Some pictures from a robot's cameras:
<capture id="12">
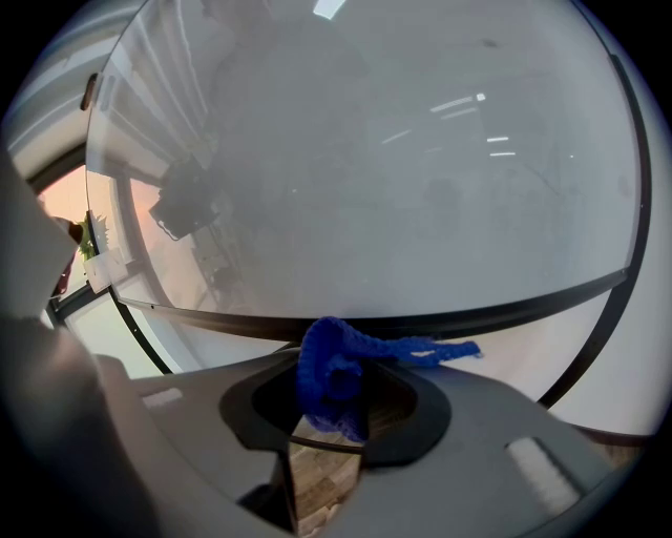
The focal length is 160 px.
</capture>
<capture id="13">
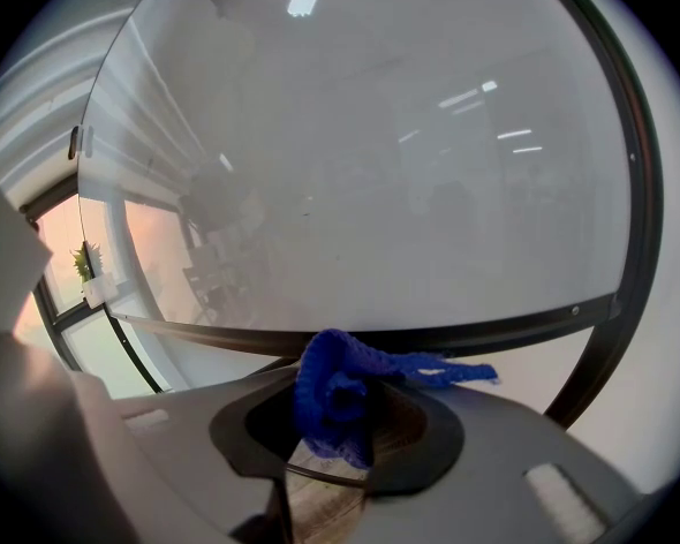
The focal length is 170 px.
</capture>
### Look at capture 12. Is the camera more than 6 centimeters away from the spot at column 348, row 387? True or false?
true

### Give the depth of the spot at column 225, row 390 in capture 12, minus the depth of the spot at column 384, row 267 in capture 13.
-3 centimeters

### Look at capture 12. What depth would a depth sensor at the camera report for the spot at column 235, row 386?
5 centimeters

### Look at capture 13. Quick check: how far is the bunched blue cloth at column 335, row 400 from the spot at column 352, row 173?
11 centimeters

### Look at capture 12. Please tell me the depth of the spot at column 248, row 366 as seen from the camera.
7 centimeters

